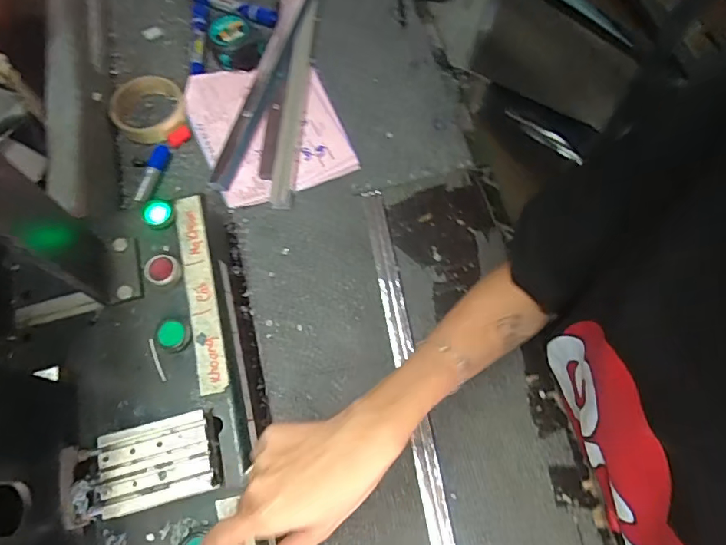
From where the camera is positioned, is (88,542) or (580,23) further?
(580,23)

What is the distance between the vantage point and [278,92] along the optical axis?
60.2cm

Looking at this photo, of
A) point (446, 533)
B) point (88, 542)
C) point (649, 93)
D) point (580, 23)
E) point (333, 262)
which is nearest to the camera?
point (88, 542)

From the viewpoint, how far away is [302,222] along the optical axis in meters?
0.54

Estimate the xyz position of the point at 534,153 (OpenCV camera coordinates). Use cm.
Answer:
(52.8, -36.5, 147.7)

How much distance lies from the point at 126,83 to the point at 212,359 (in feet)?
1.32

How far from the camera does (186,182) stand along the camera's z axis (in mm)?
561

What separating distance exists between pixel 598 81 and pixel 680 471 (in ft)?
4.18

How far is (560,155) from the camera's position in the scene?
4.726ft

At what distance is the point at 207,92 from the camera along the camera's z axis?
59.6cm

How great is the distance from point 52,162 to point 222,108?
7.85 inches

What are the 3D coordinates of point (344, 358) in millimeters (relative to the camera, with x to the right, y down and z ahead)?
(-18, 87, 485)

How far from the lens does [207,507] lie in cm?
36.7

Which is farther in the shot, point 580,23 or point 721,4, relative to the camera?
point 580,23

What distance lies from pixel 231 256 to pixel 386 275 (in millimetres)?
176

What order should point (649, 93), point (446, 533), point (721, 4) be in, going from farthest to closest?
1. point (649, 93)
2. point (721, 4)
3. point (446, 533)

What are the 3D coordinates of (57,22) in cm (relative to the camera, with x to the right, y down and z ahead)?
(-33.9, -27.7, 53.1)

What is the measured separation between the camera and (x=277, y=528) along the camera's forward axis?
306 mm

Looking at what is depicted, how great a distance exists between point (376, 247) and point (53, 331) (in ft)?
1.03

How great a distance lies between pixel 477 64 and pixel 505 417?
1091 mm

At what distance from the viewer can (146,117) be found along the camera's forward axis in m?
0.59

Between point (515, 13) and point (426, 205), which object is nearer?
point (426, 205)

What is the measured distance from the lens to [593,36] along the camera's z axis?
1.15 m
